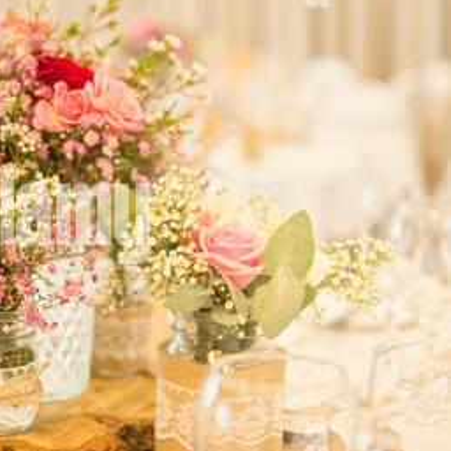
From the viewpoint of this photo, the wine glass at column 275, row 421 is 81.2 centimetres away.
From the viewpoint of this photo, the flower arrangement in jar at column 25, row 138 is 84.0 centimetres away.
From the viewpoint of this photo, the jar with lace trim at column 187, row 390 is 85.0 centimetres away.
